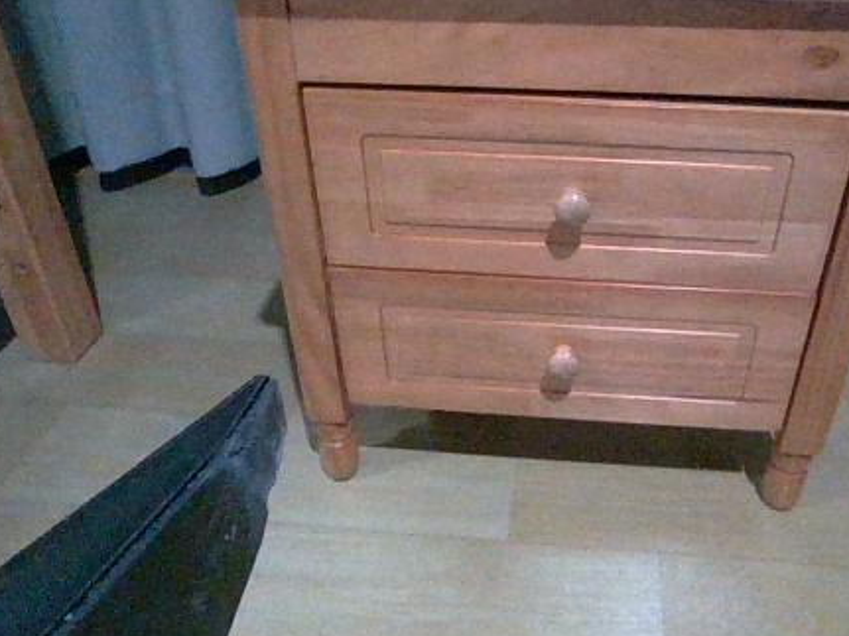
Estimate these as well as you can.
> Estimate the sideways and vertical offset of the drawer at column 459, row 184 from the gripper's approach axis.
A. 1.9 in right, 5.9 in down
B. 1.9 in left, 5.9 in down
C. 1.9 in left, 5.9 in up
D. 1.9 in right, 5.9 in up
B.
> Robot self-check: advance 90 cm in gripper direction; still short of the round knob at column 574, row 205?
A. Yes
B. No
B.
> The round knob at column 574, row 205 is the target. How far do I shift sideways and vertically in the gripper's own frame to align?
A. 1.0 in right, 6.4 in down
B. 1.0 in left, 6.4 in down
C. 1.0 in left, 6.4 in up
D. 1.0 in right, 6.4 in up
A.
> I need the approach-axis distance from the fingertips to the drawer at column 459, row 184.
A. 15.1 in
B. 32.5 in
A.
